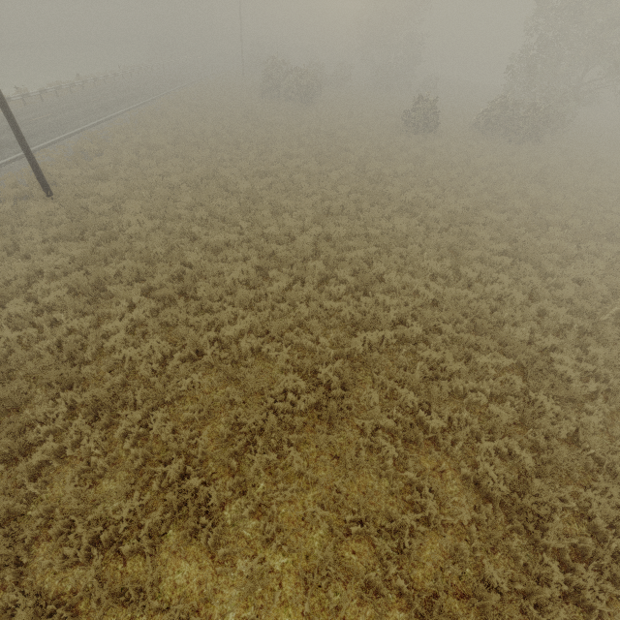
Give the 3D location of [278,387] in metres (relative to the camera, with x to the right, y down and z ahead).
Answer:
(-0.73, 1.81, 7.19)

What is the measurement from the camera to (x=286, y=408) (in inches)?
251

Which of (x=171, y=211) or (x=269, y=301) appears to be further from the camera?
(x=171, y=211)

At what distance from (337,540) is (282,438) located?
1.94m

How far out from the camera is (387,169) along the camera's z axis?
17.7 m

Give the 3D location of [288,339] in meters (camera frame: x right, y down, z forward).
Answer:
(-0.59, 0.80, 8.40)

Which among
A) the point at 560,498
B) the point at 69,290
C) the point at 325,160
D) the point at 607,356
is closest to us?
the point at 560,498

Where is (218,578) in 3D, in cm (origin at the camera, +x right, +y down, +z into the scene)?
(-144, 422, 487)

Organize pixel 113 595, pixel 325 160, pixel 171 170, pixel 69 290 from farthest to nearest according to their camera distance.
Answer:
pixel 325 160
pixel 171 170
pixel 69 290
pixel 113 595

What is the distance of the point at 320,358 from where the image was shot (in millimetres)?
7664

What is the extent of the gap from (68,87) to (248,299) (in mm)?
34497

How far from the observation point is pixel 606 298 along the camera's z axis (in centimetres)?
1027

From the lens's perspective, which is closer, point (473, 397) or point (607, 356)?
point (473, 397)

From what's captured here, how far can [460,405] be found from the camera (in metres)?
7.37

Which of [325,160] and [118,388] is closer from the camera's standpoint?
[118,388]

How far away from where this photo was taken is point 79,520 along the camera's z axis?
525cm

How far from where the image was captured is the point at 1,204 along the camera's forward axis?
12.1m

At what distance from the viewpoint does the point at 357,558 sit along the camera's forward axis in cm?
515

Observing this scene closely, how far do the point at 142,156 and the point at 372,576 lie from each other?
2070 cm

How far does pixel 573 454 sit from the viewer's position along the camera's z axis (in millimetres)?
6637

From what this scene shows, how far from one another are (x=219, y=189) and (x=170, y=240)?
4155mm
